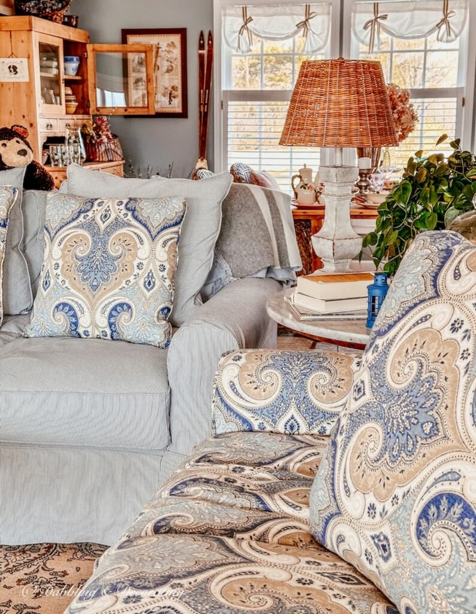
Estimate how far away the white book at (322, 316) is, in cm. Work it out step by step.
Edges: (286, 305), (367, 314)
Actual size ≈ 22.2 cm
Apparent size = √((367 − 286)² + (314 − 305)²) = 81 px
Focal length ≈ 730 px
Distance from the camera = focal length × actual size / apparent size = 730 × 22.2 / 81 = 200.1 cm
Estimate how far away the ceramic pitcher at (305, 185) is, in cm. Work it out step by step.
Edges: (305, 164), (305, 206)
Actual size ≈ 23.0 cm
Apparent size = 206 − 164 = 42 px
Distance from the camera = focal length × actual size / apparent size = 730 × 23.0 / 42 = 399.8 cm
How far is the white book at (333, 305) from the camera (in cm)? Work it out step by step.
Edges: (292, 300), (367, 306)
Actual size ≈ 20.6 cm
Apparent size = √((367 − 292)² + (306 − 300)²) = 75 px
Distance from the camera = focal length × actual size / apparent size = 730 × 20.6 / 75 = 200.5 cm
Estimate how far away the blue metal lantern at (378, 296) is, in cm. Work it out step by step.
Edges: (387, 274), (366, 327)
Actual size ≈ 14.5 cm
Apparent size = √((387 − 366)² + (327 − 274)²) = 57 px
Distance from the camera = focal length × actual size / apparent size = 730 × 14.5 / 57 = 185.7 cm
